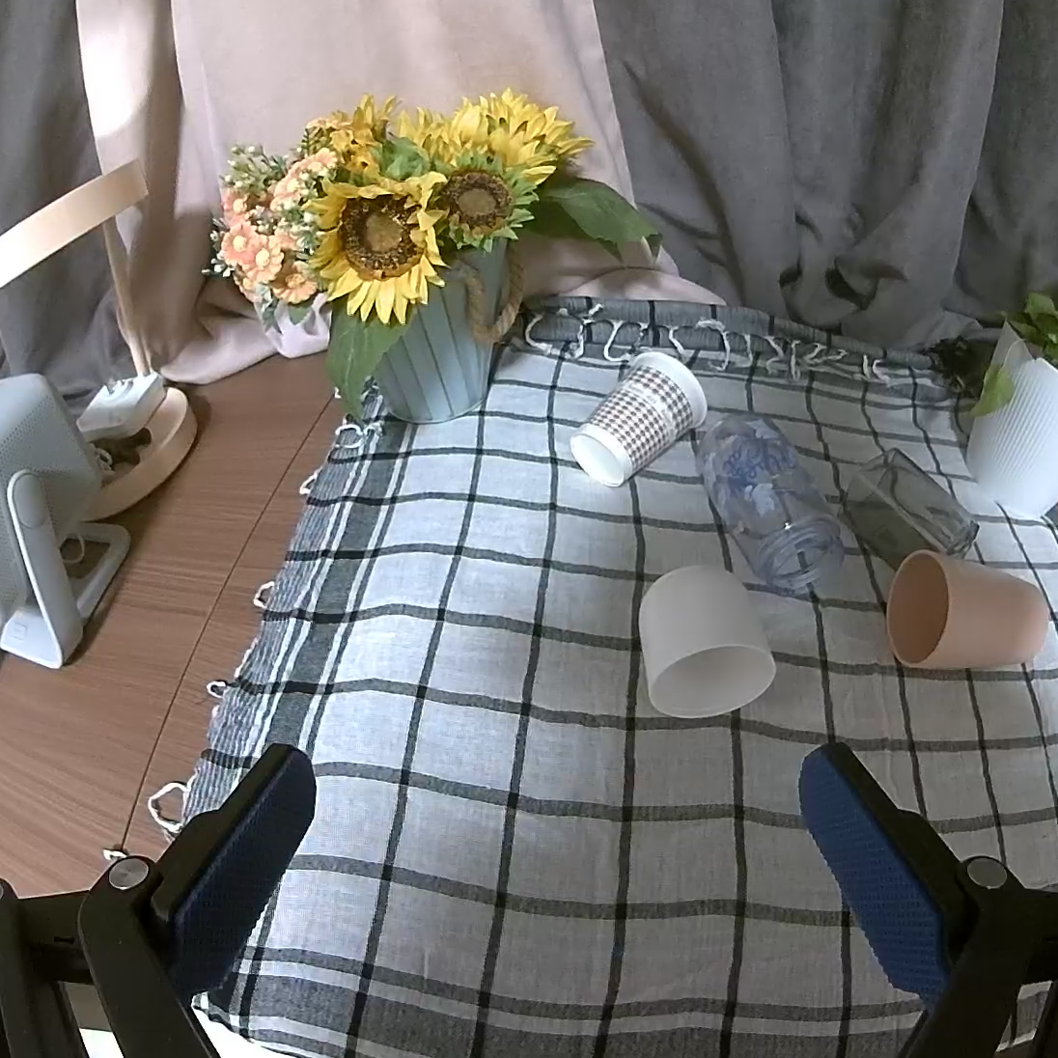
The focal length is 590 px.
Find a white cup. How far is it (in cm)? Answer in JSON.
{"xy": [700, 632], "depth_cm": 28.6}
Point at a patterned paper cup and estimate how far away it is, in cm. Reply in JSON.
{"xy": [657, 402], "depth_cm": 41.7}
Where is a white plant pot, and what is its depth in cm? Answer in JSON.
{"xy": [1027, 454], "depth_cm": 38.9}
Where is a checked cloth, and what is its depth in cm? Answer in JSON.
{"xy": [544, 889], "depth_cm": 26.6}
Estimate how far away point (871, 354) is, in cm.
52.8
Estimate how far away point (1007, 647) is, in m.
0.301
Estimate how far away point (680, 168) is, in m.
0.470
